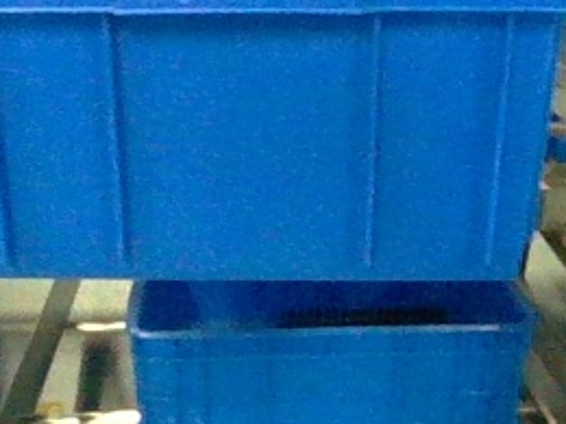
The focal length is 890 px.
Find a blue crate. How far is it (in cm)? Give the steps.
Position in the image: (414, 390)
Edges: (135, 373), (520, 376)
Span in pixels = √((520 - 135)² + (376 - 373)²) = 385 px
Physical span ≈ 40.2 cm
Depth = focal length × physical span / span in pixels = 890 × 40.2 / 385 = 92.9 cm
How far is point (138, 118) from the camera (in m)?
0.465
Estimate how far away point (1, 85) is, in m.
0.461
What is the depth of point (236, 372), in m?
0.913
